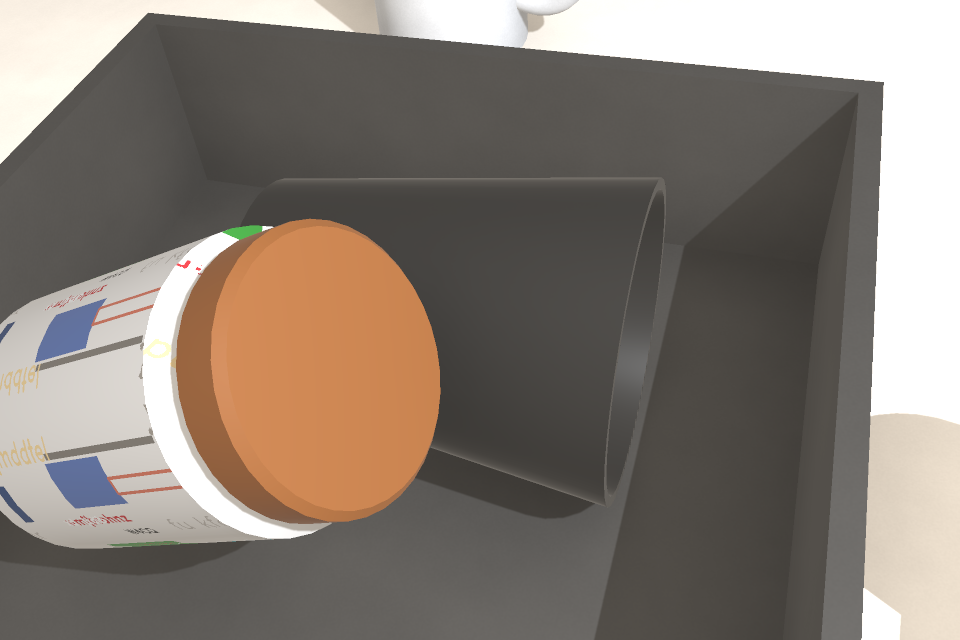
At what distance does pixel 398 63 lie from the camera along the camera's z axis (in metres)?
0.352

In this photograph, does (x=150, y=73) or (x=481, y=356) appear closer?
(x=481, y=356)

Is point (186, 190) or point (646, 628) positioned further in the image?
point (186, 190)

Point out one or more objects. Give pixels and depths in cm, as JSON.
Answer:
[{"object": "cup", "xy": [518, 307], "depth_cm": 24.6}]

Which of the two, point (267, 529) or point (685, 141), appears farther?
point (685, 141)

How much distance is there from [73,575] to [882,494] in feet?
0.781

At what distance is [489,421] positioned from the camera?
0.256 metres

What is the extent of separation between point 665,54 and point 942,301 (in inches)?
7.19

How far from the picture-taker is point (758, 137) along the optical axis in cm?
33.2

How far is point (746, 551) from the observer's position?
0.285 metres

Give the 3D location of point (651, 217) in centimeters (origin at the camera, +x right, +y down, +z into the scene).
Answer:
(5.1, -3.0, 30.1)

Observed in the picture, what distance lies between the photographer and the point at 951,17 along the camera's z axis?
47.4cm

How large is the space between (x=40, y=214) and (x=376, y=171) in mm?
123

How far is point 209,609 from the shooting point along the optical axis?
0.284 meters

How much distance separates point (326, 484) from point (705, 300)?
193 mm

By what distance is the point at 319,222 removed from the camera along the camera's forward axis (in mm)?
212

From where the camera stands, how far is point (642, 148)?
34.8 cm

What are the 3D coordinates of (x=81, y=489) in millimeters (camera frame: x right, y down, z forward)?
(-86, 37, 219)
